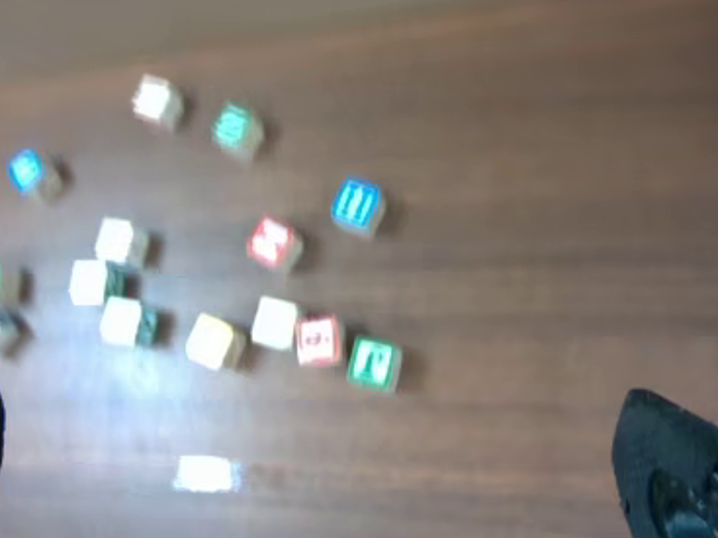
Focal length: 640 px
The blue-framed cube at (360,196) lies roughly 15.4 inches from the fingertips.
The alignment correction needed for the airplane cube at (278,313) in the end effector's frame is 1.0 inches left and 8.3 inches down.
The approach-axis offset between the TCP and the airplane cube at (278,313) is 12.5 inches.
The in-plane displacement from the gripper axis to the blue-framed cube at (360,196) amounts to 1.4 inches right and 5.4 inches down.
